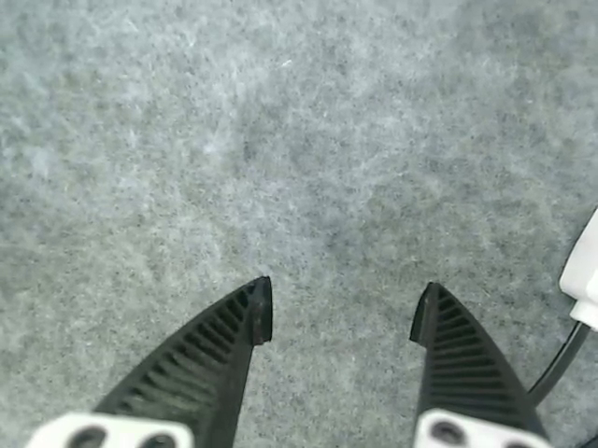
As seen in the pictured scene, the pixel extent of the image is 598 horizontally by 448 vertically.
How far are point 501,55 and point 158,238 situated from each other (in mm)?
148

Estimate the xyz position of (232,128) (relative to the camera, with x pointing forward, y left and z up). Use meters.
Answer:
(0.161, 0.024, 0.035)

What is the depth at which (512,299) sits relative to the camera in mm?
167

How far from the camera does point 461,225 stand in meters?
0.165

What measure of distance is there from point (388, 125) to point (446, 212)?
4.0 centimetres

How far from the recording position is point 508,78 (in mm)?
163

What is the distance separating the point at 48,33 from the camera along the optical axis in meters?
0.158

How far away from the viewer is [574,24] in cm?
16.2

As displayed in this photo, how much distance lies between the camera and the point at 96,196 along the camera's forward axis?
161 millimetres

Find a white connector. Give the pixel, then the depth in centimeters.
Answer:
(584, 271), 15.4 centimeters

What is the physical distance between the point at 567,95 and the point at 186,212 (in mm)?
153

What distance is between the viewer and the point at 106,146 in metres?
0.160

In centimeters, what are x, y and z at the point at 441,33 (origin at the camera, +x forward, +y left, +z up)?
(16.1, -5.5, 7.1)

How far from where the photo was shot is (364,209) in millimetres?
164

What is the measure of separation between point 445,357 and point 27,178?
0.510 feet
